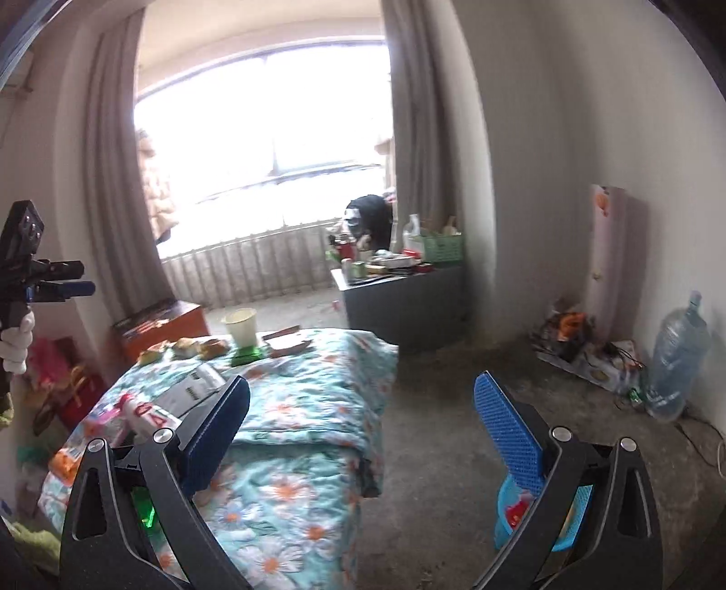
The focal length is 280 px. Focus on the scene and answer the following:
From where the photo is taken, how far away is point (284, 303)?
7.557ft

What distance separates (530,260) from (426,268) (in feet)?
1.729

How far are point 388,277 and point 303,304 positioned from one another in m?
1.163

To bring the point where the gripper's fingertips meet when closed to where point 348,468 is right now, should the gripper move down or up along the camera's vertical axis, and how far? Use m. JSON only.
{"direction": "down", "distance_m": 0.177}

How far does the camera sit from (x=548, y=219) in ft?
3.605

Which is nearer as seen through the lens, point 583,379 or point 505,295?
point 583,379

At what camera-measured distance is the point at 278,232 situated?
233.1 centimetres

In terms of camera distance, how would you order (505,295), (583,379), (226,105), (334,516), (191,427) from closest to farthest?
(191,427) < (334,516) < (583,379) < (505,295) < (226,105)

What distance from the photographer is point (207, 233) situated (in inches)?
86.93

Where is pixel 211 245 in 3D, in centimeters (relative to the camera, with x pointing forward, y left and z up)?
(225.5, 135.2, 49.5)

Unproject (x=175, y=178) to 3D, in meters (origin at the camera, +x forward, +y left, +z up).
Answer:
(1.856, 1.590, 1.047)

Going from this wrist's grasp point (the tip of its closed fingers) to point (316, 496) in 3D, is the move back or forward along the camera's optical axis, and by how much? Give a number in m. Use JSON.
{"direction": "forward", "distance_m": 0.125}

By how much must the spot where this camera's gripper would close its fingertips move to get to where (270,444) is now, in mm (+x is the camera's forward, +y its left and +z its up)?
(199, 123, -160)

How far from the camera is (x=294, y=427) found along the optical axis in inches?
13.69

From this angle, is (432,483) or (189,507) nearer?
(189,507)

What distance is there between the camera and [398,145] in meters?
1.249

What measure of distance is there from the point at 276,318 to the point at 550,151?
206.3 cm

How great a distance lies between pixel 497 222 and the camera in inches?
42.33

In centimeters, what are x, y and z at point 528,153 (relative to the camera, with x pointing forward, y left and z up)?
(97.7, -76.8, 66.6)

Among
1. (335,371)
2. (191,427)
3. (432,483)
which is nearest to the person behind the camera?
(191,427)

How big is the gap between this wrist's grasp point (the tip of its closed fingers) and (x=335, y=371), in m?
0.358

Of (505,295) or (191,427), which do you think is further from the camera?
(505,295)

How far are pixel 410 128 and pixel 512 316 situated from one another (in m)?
1.079

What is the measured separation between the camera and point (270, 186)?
2.180 meters

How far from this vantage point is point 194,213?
2117mm

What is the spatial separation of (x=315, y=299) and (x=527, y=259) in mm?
1642

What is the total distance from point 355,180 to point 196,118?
68.19 inches
